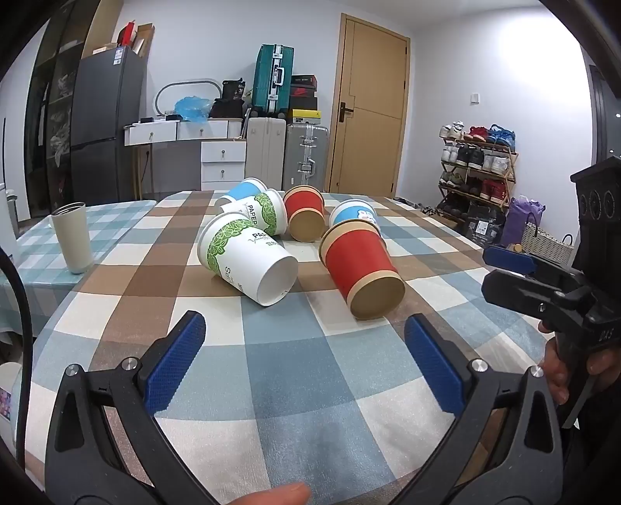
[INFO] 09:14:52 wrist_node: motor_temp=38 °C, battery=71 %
**Question:** From the camera's viewpoint, is the table at pixel <295, 373> closer in than the red cup at pixel <359, 268>?
**Answer:** yes

**Question:** How far away does the spot at <354, 87> sit from the point where this was shot, in cm?
**Answer:** approx. 229 centimetres

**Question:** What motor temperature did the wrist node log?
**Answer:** The wrist node logged a motor temperature of 38 °C.

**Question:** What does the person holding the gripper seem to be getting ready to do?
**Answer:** They seem to be getting ready to pick up or sort the paper cups lying on the table.

**Question:** What is the distance between the camera and the spot at <458, 96>, in cm?
**Answer:** approx. 184 centimetres

**Question:** i need the depth for the spot at <245, 132>
Give it in cm.
**Answer:** approx. 184 centimetres

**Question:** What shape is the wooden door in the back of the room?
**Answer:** The door is a tall, upright rectangle.

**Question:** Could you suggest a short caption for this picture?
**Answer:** Paper cups on a checkered tablecloth

